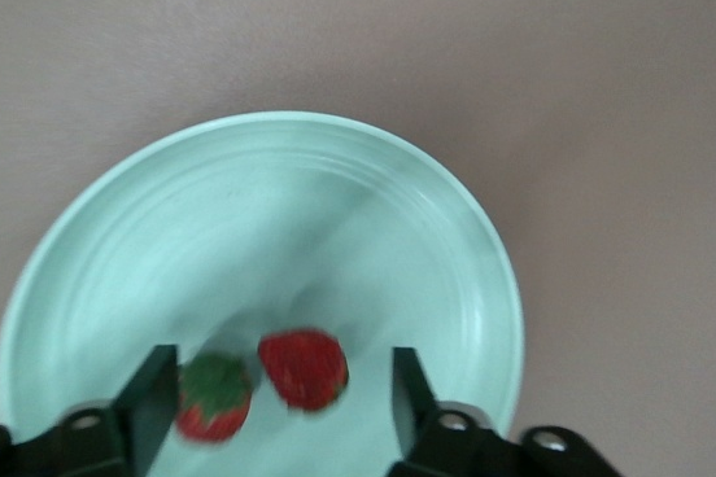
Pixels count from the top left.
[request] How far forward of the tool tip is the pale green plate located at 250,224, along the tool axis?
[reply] 4 centimetres
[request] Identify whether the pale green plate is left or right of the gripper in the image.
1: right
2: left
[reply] 2
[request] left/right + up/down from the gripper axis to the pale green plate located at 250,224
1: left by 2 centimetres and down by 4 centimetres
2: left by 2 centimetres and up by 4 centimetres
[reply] 2
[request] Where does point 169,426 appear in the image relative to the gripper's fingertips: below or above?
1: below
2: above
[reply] 1
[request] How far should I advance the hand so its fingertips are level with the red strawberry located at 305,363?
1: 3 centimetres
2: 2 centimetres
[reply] 2
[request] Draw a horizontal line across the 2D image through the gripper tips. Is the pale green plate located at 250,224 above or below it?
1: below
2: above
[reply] 2
